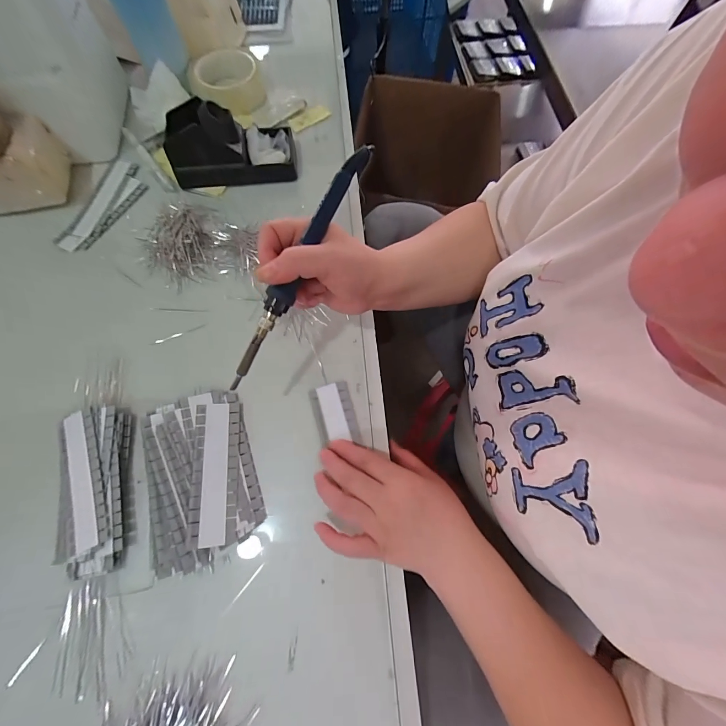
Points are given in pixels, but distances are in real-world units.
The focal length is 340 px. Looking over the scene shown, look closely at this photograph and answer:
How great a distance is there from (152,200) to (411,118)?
837 millimetres

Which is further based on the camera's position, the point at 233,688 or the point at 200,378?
the point at 200,378

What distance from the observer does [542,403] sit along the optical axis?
256mm

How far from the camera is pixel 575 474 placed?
22.1 centimetres

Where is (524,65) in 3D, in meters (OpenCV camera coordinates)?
(0.592, -1.091, 1.232)

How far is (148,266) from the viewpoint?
40.1 centimetres

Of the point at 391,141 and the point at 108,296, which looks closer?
the point at 108,296

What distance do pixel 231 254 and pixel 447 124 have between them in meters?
0.919

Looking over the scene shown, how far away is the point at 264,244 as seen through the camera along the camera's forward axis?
26.1 cm

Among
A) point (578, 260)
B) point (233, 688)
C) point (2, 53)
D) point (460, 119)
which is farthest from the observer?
point (460, 119)

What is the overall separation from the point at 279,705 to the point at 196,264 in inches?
16.93

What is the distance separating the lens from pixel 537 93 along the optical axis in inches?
48.67

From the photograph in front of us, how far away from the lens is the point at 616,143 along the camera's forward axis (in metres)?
0.205

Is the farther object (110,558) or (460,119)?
(460,119)

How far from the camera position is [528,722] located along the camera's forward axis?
245mm

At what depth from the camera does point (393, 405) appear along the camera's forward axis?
109.1cm

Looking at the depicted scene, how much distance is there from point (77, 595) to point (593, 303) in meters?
0.467

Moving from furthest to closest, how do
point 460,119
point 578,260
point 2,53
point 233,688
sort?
point 460,119, point 2,53, point 233,688, point 578,260

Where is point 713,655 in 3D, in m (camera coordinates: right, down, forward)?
(0.171, 0.142, 0.164)

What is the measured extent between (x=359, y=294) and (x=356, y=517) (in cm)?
18.5

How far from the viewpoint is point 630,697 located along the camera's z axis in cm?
22.0

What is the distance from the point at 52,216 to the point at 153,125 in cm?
18.7

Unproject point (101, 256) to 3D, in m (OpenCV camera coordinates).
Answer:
(-0.319, -0.130, 0.411)
